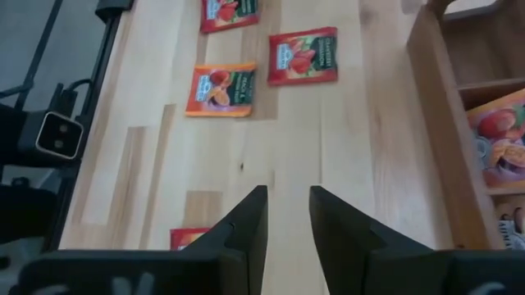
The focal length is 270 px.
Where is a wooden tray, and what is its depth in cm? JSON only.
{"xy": [465, 46], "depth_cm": 24.6}
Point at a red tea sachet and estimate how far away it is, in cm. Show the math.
Location: (303, 64)
Endpoints: (269, 57), (336, 54)
Size in pixels = √((336 - 269)² + (57 - 54)²) = 67 px
True size ≈ 7.0 cm
Depth = focal length · true size / size in pixels = 270 · 7.0 / 67 = 28.2 cm
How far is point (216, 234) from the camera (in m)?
0.066
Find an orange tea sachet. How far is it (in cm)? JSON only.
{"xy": [223, 83], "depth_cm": 29.6}
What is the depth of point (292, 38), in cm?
29.5
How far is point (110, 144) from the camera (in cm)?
30.8
